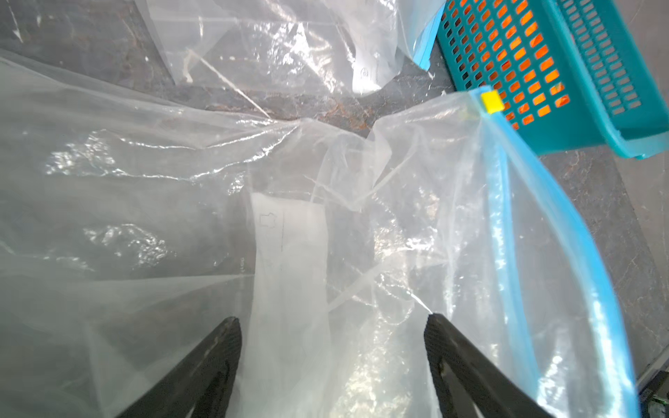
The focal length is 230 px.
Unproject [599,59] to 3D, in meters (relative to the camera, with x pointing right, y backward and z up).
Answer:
(0.368, -0.322, 0.183)

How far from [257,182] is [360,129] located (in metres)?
0.099

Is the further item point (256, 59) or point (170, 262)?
point (256, 59)

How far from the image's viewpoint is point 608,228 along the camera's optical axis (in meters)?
0.374

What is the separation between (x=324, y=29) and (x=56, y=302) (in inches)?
8.48

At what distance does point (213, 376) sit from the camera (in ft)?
0.267

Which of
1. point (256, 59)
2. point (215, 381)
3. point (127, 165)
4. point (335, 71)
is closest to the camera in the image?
point (215, 381)

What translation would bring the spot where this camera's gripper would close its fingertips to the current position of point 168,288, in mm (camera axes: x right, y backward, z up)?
(-87, -27, 7)

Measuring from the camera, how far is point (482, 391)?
0.216ft

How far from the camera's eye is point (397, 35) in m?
0.180

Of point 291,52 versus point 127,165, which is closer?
point 127,165

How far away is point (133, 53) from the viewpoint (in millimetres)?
141

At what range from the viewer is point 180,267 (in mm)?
127

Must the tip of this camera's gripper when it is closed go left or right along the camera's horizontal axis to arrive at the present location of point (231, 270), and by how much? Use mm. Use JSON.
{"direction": "left", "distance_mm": 60}

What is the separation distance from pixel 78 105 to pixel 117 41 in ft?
0.149

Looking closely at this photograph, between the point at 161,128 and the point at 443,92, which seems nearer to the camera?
the point at 161,128

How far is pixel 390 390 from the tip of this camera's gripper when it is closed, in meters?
0.101

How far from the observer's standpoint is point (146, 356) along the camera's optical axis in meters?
0.113

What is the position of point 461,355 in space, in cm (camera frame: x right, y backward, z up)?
(4.1, -7.5, -4.6)

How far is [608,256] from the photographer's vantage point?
348 millimetres

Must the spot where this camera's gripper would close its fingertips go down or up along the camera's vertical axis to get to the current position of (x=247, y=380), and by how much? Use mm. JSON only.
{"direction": "down", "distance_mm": 42}

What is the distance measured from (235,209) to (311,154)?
6.6 cm

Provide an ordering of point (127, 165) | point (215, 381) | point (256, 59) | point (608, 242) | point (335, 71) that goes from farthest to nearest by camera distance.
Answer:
point (608, 242) > point (335, 71) > point (256, 59) > point (127, 165) > point (215, 381)

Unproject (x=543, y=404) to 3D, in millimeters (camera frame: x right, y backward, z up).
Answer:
(155, -173, -142)

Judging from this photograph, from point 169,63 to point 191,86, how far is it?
0.019 metres

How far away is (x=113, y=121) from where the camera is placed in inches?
5.08
